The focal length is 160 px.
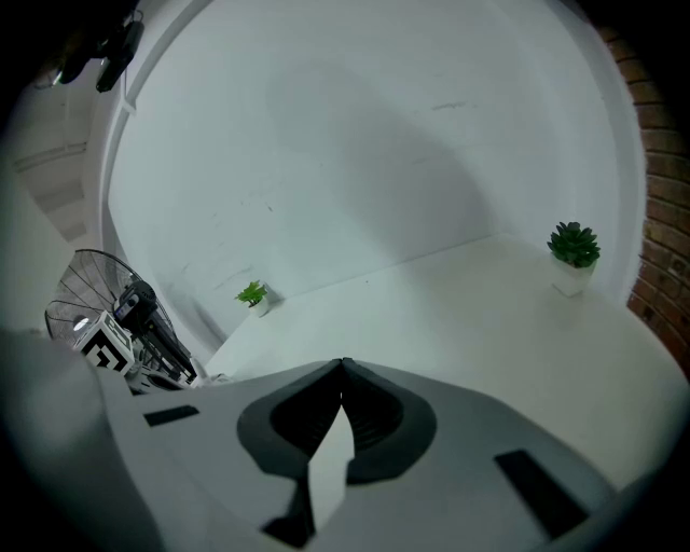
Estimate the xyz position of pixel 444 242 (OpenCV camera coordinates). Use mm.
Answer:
(226, -81, 330)

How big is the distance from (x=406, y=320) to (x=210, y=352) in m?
1.27

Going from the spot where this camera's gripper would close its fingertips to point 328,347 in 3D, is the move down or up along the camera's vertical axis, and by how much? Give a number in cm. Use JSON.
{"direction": "down", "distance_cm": 5.4}

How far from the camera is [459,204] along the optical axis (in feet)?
0.94

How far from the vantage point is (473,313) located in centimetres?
17.1

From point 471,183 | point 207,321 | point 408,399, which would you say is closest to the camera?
point 408,399

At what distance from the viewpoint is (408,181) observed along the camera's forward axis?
292 millimetres

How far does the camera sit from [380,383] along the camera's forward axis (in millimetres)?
76

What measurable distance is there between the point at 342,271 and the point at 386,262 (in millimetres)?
112

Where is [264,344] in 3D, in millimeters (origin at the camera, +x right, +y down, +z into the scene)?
(-170, 143, 314)

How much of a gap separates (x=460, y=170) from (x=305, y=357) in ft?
1.50

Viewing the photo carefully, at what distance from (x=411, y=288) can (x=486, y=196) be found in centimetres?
27.3

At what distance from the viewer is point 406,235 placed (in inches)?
13.49

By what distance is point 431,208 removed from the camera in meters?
0.31

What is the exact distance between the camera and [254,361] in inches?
10.71

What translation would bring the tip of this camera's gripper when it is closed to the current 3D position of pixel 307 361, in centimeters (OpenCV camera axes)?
(-4.9, 7.4, 12.1)

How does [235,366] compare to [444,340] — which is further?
[235,366]

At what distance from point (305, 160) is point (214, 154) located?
0.952 feet

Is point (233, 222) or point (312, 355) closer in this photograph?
point (312, 355)

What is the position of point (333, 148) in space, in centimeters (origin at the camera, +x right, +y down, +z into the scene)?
(-2.3, -26.8, 28.6)

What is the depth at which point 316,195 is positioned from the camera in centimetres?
33.8

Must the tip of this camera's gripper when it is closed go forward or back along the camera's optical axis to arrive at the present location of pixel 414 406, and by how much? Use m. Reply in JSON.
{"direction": "back", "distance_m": 0.052}

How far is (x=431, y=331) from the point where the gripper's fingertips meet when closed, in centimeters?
13.9

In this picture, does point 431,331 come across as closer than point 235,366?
Yes

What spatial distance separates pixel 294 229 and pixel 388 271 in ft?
0.81

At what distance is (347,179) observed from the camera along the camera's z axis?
0.31m

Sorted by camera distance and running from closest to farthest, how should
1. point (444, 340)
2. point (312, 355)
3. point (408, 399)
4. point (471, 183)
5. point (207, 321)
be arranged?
point (408, 399)
point (444, 340)
point (312, 355)
point (471, 183)
point (207, 321)
